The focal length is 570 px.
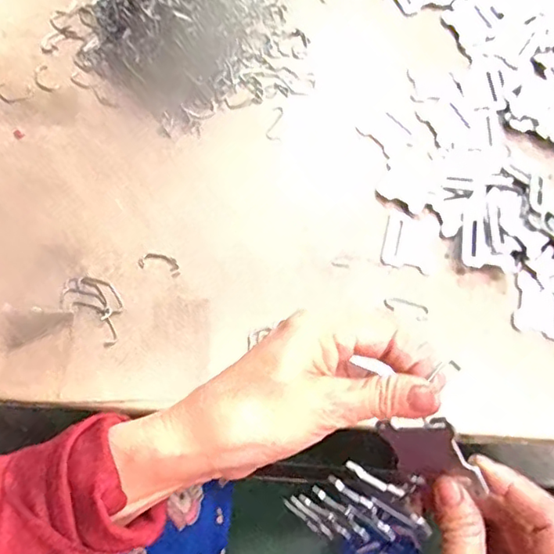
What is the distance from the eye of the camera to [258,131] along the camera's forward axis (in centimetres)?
53.9

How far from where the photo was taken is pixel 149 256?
1.569 ft

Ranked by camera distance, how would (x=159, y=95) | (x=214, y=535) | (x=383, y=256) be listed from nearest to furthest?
1. (x=383, y=256)
2. (x=159, y=95)
3. (x=214, y=535)

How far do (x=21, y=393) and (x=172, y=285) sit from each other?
0.460ft

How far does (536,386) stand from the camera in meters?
0.45

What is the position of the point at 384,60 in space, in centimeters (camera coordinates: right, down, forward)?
(11.0, -22.2, 58.3)

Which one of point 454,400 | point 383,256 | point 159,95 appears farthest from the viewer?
point 159,95

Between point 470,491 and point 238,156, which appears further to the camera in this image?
point 238,156

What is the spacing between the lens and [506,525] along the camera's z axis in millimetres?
268

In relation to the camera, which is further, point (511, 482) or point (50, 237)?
point (50, 237)

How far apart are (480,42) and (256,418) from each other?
50.4cm

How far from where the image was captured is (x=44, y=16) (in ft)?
1.91

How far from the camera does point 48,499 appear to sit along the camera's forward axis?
0.26 meters

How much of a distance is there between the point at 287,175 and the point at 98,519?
1.141 ft

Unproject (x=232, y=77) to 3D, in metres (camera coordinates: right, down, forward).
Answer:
(-0.043, -0.193, 0.552)

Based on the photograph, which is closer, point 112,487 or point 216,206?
point 112,487

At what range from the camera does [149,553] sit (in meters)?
0.50

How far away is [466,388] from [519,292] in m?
0.10

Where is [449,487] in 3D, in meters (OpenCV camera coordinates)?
(0.083, 0.102, 0.274)

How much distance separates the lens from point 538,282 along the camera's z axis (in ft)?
1.57

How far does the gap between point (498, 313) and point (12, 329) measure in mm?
390

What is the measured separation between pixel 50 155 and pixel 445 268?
366mm

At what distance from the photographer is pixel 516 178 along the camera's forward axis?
0.51 metres
